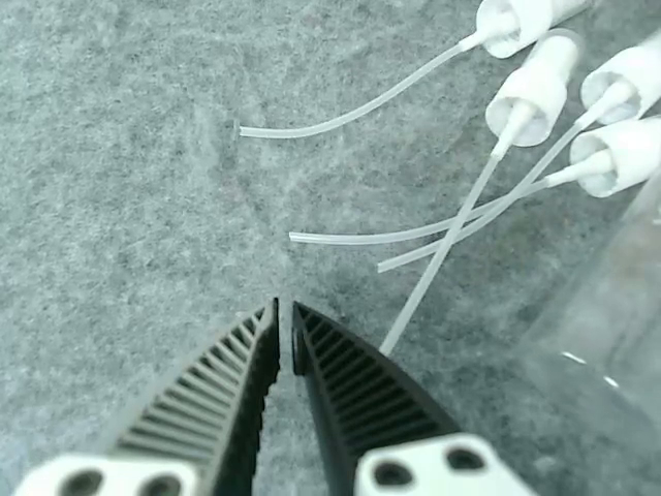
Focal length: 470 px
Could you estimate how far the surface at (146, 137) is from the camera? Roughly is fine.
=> Approximately 19 cm.
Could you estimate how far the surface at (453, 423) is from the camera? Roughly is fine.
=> Approximately 9 cm.
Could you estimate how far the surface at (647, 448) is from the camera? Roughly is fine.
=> Approximately 15 cm.
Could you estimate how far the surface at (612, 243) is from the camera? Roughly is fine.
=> Approximately 16 cm.
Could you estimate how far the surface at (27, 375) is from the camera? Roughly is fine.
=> Approximately 17 cm.
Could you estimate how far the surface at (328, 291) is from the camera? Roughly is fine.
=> Approximately 17 cm.
